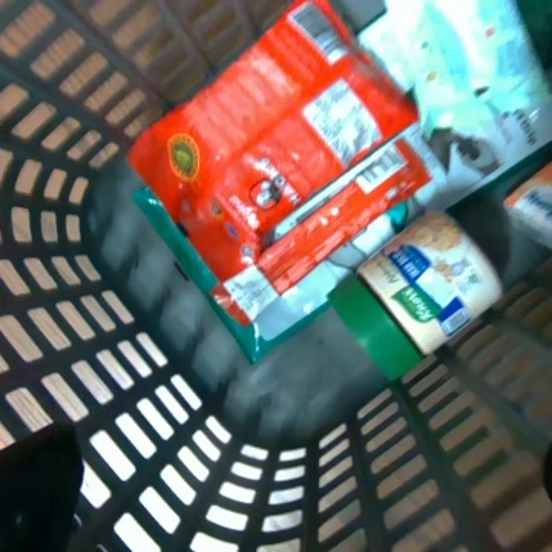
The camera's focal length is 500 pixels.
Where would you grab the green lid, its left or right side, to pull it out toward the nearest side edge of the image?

right

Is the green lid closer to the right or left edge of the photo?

right

